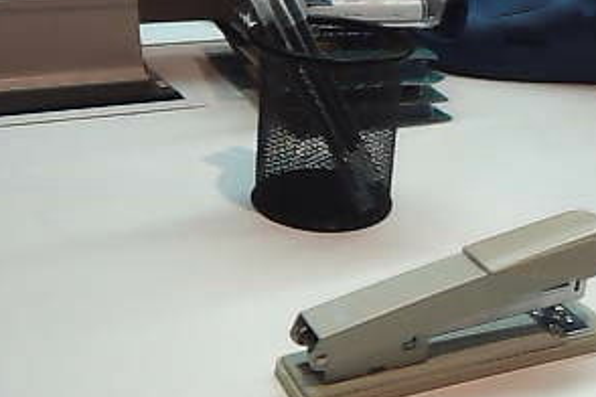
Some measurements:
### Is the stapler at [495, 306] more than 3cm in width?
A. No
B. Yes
B.

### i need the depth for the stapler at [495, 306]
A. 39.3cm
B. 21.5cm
A.

